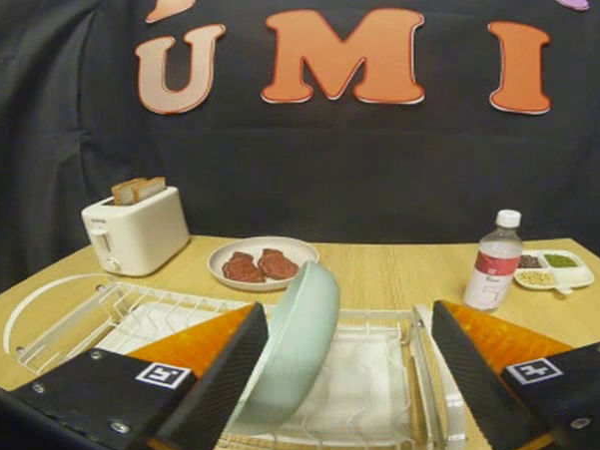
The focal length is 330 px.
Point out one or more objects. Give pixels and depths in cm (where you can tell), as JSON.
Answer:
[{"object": "pale green plate", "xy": [295, 343]}, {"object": "wooden table", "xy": [390, 273], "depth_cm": 57.5}, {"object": "small bottle", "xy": [495, 261], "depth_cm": 35.9}, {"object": "white wire dish rack", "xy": [380, 413]}, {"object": "divided condiment dish", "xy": [555, 270], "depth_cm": 45.2}, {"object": "white toaster", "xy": [133, 228], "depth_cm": 52.1}]

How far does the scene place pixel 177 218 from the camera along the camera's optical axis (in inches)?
26.43

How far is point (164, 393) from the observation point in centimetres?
7.2

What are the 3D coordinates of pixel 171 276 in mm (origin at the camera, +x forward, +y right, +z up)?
(580, -244, -115)

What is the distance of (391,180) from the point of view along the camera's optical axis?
682 millimetres

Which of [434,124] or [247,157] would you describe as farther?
[247,157]

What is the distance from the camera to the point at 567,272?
1.430ft

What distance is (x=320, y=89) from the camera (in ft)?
2.117

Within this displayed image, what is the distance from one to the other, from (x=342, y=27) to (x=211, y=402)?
74.4cm

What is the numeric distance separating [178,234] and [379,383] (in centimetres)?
53.8

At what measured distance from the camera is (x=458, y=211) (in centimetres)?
66.9

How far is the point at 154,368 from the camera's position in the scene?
84 mm

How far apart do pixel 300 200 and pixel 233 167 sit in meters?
0.190

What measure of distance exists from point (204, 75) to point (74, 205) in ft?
2.046

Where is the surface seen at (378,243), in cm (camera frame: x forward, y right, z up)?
(75.1, 18.4, -5.3)

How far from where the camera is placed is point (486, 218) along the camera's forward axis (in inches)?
25.88

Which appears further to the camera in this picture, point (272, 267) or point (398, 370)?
point (272, 267)

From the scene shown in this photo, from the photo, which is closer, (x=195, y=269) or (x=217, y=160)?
(x=195, y=269)
